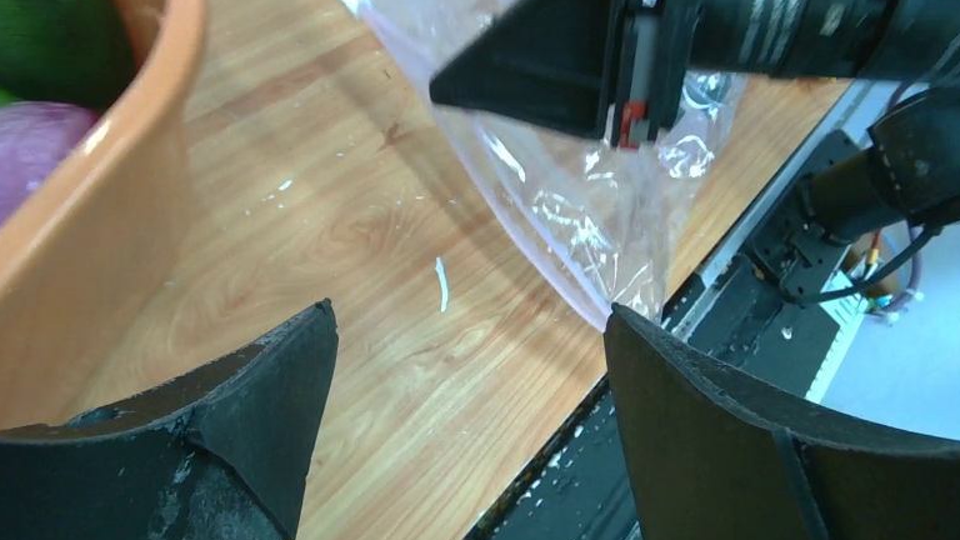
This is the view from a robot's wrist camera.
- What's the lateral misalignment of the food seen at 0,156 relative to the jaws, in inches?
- About 5.1 inches left.
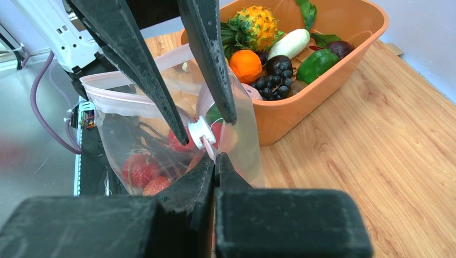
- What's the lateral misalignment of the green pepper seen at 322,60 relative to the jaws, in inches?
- About 8.1 inches right.
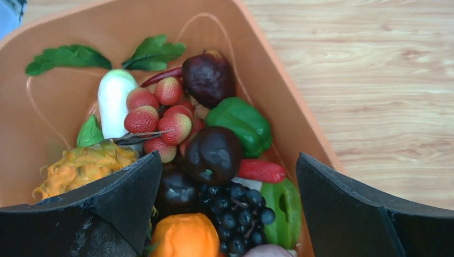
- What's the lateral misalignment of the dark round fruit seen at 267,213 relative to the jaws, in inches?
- About 1.6 inches right.
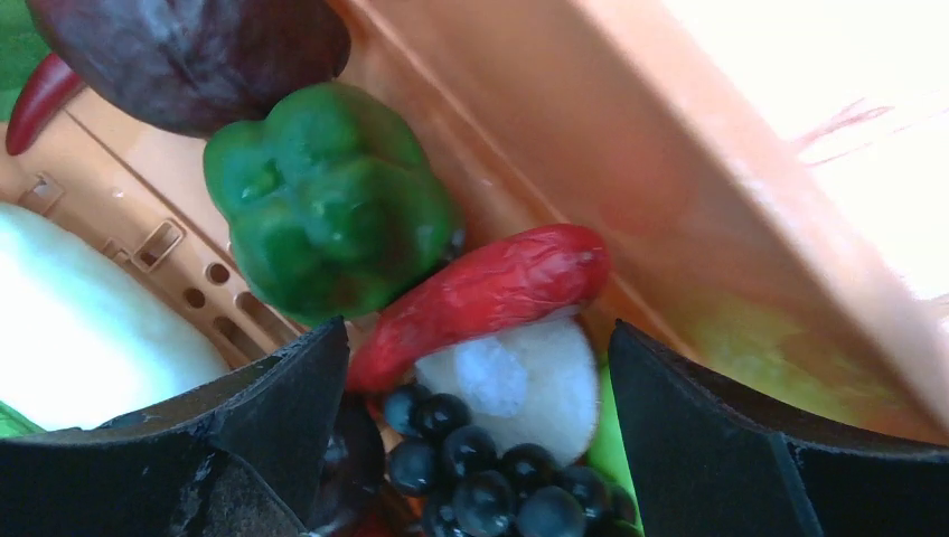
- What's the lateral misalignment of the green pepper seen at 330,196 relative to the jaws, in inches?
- About 1.4 inches left.
